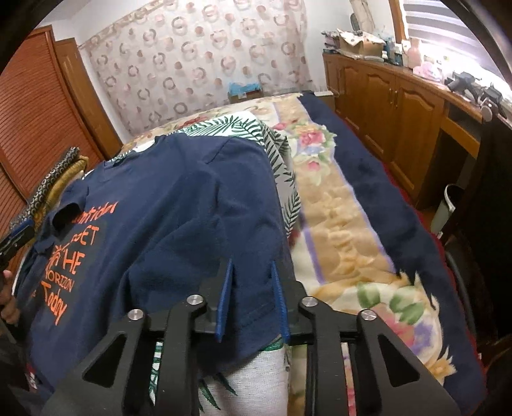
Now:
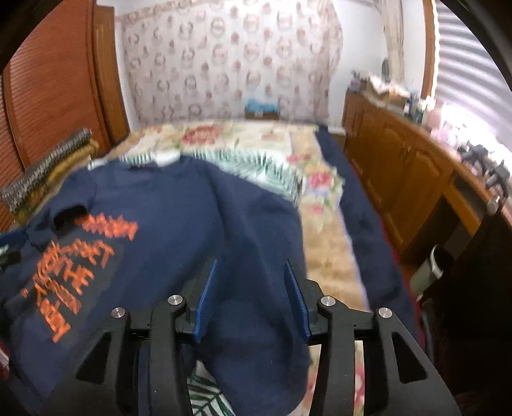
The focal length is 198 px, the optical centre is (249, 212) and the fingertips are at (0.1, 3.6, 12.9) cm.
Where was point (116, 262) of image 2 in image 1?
[102, 236]
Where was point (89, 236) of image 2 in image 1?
[82, 226]
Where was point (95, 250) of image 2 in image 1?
[84, 232]
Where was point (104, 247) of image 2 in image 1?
[91, 228]
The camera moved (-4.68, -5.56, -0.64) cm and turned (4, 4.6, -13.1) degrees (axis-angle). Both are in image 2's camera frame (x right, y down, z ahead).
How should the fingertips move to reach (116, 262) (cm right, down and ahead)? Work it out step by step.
Same point in image 1: (102, 236)
Lens distortion: too large to triangulate
Depth ≈ 17.3 cm
Right of the camera ≈ -14.4 cm
Down from the camera ≈ 5.4 cm
From the fingertips = (right, down, depth) − fingertips = (-14.4, 5.4, 17.3) − (0.1, 3.6, 12.9) = (-14.5, 1.8, 4.4) cm
Would closing now pinch that exact spot? no
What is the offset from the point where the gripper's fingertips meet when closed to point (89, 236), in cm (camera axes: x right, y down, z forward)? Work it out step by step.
Same point in image 1: (82, 226)
Lens distortion: too large to triangulate
Depth ≈ 20.2 cm
Right of the camera ≈ -21.8 cm
Down from the camera ≈ 3.2 cm
From the fingertips = (right, down, depth) − fingertips = (-21.8, 3.2, 20.2) − (0.1, 3.6, 12.9) = (-21.9, -0.4, 7.3) cm
Would closing now pinch that exact spot? no
